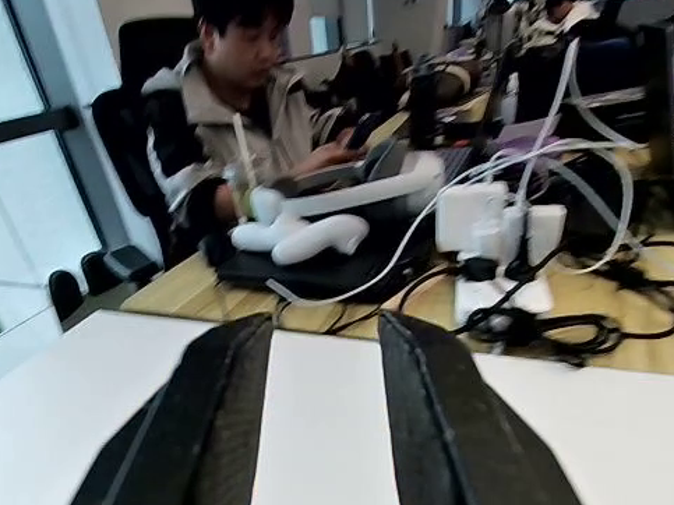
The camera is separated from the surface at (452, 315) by 47.1 cm.
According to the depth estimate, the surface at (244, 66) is 100.4 cm from the camera.
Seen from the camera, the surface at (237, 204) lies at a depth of 79.5 cm.
